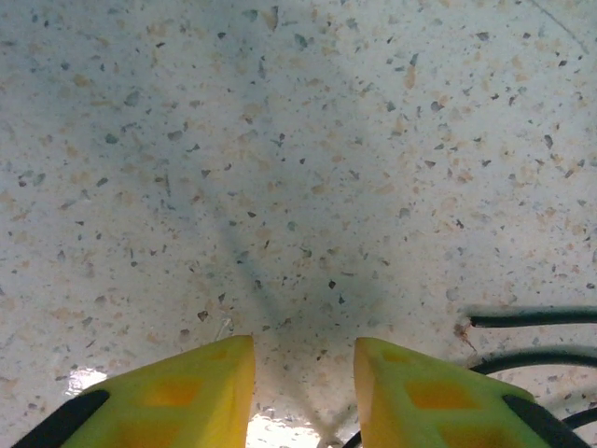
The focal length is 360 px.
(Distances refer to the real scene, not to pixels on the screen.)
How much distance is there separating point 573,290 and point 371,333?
64 mm

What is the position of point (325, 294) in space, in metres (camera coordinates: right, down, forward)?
(0.007, 0.020, 0.102)

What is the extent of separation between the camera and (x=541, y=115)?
10.4 centimetres

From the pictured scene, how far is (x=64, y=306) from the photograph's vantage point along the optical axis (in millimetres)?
95

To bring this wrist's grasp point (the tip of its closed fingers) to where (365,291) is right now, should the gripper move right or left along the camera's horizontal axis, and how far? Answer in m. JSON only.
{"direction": "right", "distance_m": 0.018}

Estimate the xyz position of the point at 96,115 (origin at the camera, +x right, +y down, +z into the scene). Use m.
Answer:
(-0.052, -0.028, 0.092)

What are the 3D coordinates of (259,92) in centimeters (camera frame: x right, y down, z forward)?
(-1.0, -3.5, 9.6)

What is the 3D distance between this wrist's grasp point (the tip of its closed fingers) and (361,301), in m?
0.023

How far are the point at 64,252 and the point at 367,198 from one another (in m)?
0.082

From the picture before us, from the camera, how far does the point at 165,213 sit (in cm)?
9.6

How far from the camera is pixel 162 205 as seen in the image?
9.6 centimetres

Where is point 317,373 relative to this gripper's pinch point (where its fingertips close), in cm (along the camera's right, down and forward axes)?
(0.4, 0.8, 1.0)

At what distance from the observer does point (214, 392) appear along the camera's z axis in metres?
0.064

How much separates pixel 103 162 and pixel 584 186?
13.7 centimetres

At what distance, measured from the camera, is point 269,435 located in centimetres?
10.3

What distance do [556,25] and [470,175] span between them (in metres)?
0.049

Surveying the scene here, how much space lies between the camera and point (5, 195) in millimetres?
91

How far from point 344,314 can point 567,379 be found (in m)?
0.074

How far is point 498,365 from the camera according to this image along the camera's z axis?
10.8 centimetres

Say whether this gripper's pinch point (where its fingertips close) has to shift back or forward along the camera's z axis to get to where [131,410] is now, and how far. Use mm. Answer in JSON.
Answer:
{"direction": "back", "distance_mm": 34}

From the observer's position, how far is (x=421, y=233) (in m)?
0.103

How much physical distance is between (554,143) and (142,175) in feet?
0.384
